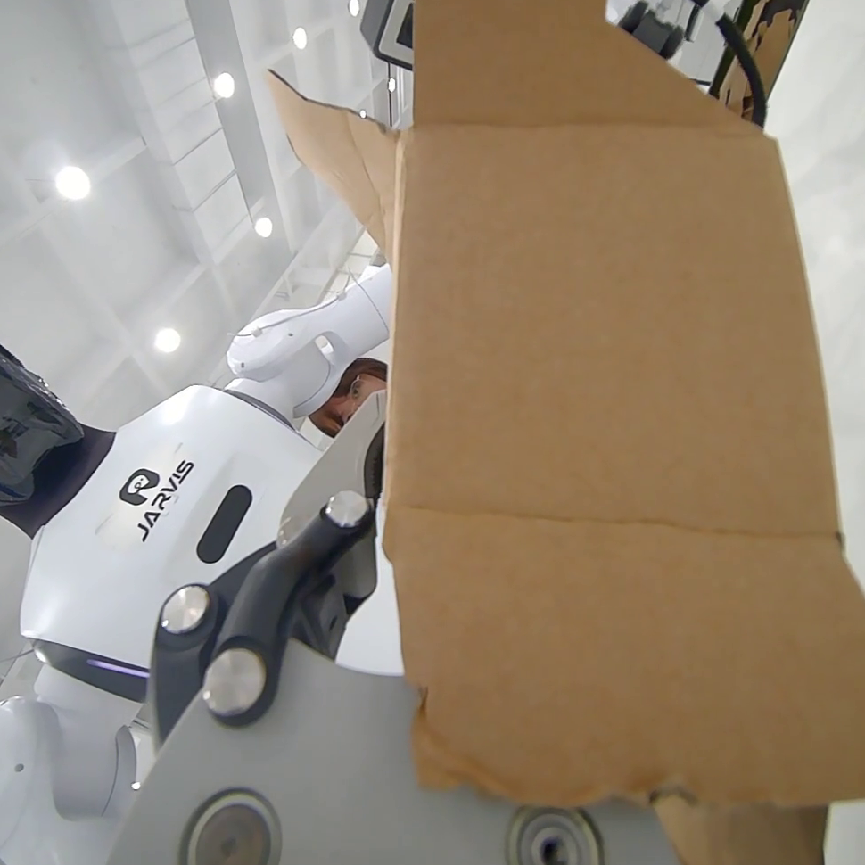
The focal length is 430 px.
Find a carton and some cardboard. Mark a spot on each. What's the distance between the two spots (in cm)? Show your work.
Carton: at (634, 605), depth ≈ 5.5 cm
Cardboard: at (769, 36), depth ≈ 66.4 cm
Difference across the image ≈ 89.6 cm
Depth difference = 66.4 − 5.5 = 60.9 cm
Distance = √(difference across the image² + depth difference²) = √(89.6² + 60.9²) = 108.3 cm
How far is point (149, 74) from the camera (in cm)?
381.7
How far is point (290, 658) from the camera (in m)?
0.061
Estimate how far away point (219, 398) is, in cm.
46.1
